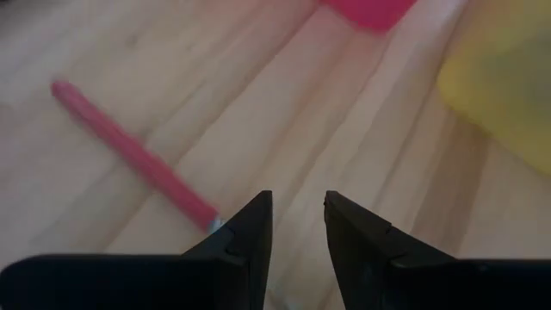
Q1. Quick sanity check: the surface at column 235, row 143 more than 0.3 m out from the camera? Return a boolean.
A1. False

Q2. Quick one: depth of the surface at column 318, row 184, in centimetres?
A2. 14.4 cm

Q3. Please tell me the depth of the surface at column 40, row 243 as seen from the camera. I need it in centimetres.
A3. 11.2 cm

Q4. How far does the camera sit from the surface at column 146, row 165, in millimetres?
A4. 127 mm

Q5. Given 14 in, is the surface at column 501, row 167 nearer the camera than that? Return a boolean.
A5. True

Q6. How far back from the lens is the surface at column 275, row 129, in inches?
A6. 5.9 in

